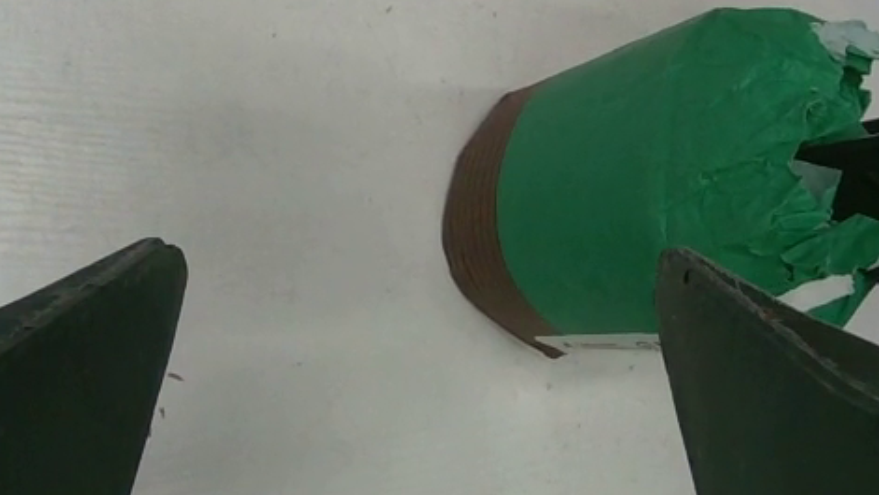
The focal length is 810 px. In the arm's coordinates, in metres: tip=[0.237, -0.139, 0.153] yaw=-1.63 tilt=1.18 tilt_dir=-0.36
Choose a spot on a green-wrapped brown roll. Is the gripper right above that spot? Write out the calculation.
Green-wrapped brown roll: at (663, 178)
Going straight down, the gripper lands at: (175, 288)
Offset right in the picture ≈ 0.101 m
Offset up in the picture ≈ 0.031 m
Picture right, in the arm's axes = (cos(yaw), sin(yaw)) = (cos(-1.63), sin(-1.63)) = (-0.059, -0.998)
Picture up, in the arm's axes = (-sin(yaw), cos(yaw)) = (0.998, -0.059)
Move = offset right × picture right + offset up × picture up = 0.101 × (-0.059, -0.998) + 0.031 × (0.998, -0.059) = (0.025, -0.103) m
New position = tip + move = (0.237, -0.139) + (0.025, -0.103) = (0.262, -0.242) m
Length of the move = √(0.025² + (-0.103)²) = 0.106 m
Lined up (within 0.02 m)? 0.106 ≥ 0.02, so no
